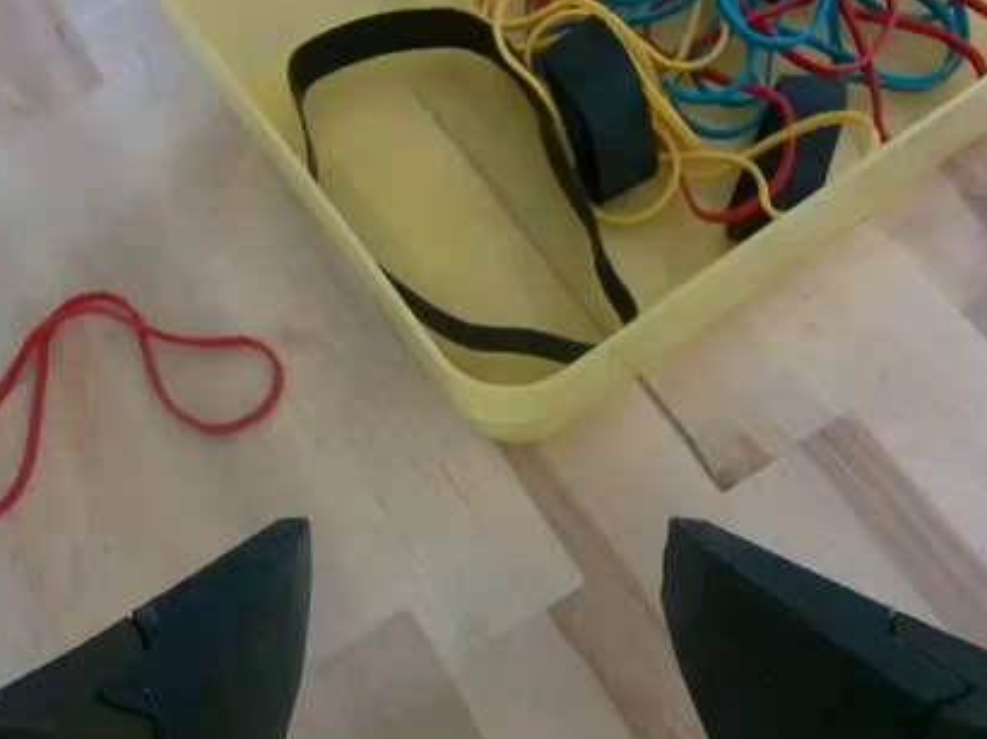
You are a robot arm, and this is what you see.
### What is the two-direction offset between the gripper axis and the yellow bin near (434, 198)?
Move the gripper 0.9 centimetres to the left and 3.6 centimetres up.

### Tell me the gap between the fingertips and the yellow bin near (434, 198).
My estimate: 16.7 centimetres.

